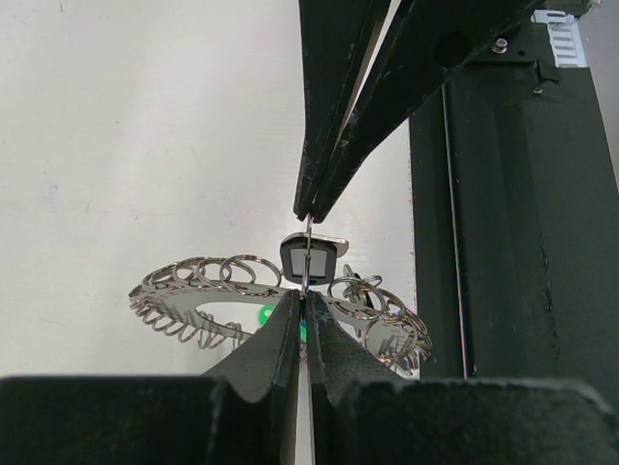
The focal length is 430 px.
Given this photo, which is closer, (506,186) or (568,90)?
(506,186)

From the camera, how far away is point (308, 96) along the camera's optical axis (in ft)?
0.381

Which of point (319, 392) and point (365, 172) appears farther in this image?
point (365, 172)

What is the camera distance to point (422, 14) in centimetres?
9.1

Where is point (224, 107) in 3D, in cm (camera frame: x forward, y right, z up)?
(39.5, -7.7, 11.3)

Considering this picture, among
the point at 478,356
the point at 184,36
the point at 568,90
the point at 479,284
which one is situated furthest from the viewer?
the point at 184,36

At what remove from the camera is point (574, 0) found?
0.435m

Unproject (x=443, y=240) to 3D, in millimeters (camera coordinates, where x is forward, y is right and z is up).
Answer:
(348, 108, -7)

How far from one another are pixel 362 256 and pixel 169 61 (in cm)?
26.4

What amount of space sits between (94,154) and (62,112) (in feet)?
0.195

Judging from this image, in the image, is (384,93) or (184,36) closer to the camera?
(384,93)

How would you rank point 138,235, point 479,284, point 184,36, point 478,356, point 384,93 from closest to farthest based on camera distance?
point 384,93 < point 478,356 < point 479,284 < point 138,235 < point 184,36

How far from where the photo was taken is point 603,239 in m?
0.336

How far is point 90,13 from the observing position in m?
0.442

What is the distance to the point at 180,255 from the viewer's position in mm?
341

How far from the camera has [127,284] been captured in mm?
332

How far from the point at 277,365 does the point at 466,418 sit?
5.7 cm

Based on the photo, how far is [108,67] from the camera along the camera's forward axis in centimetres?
41.5

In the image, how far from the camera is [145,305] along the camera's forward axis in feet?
0.656

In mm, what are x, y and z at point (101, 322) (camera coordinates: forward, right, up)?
(321, -157, -68)

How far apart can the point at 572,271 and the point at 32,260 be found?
0.422 m

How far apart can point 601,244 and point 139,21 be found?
466 millimetres

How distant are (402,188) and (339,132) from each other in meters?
0.250
